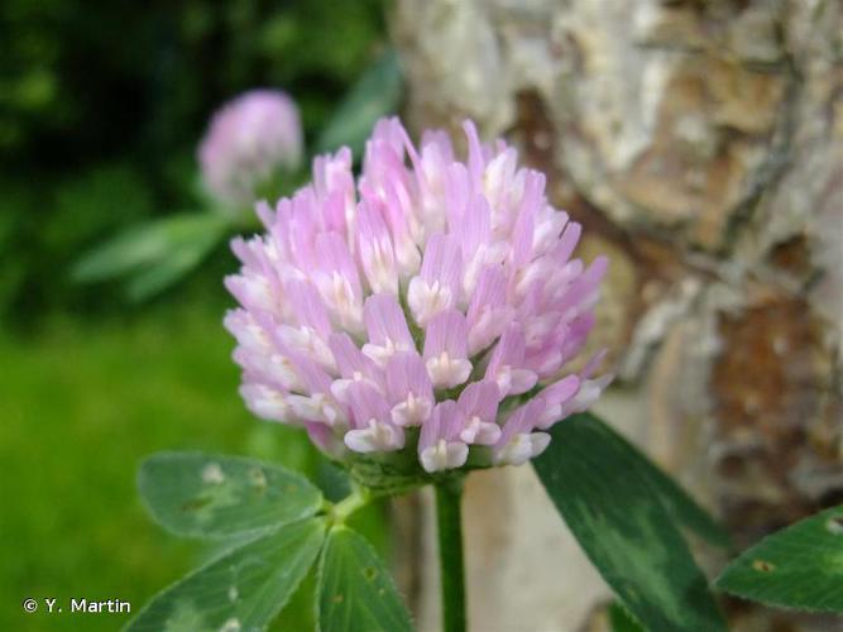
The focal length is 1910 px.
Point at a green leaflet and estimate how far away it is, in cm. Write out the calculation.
Location: (223, 494)
Edges: (138, 486), (321, 502)
Apparent size = sqrt((321 - 138)^2 + (502 - 486)^2) = 184 px
Real size: about 1.5 cm
Distance = focal length * real size / apparent size = 1910 * 1.5 / 184 = 15.6 cm
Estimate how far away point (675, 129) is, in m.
0.190
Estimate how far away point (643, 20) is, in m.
0.188
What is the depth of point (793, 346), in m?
0.186
